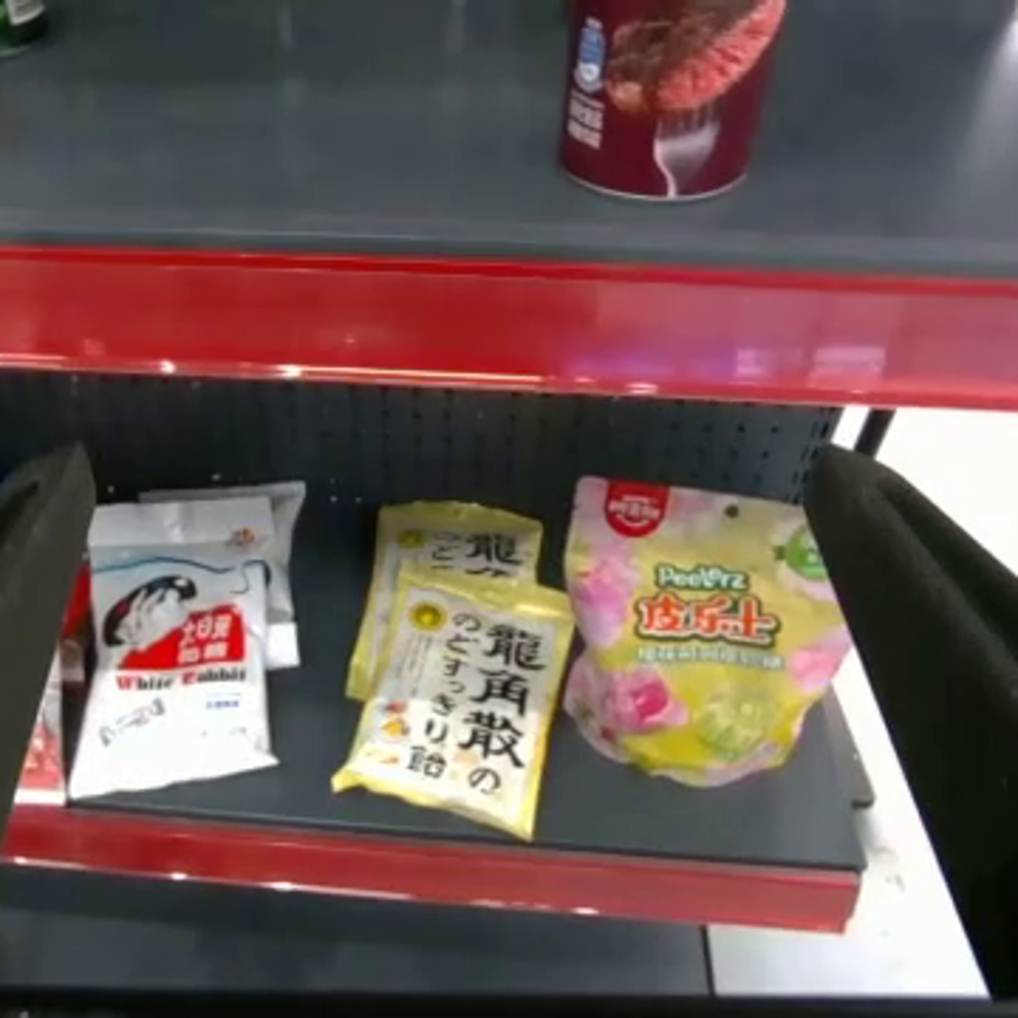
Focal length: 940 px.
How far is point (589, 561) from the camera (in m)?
0.558
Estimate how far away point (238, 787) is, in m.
0.618
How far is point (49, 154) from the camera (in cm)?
35.0
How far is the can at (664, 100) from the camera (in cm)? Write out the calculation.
True size: about 5.9 cm
Edge pixels: (566, 100), (762, 100)
Size in pixels = 762 - 566 = 196 px
Distance = focal length * true size / size in pixels = 940 * 5.9 / 196 = 28.3 cm
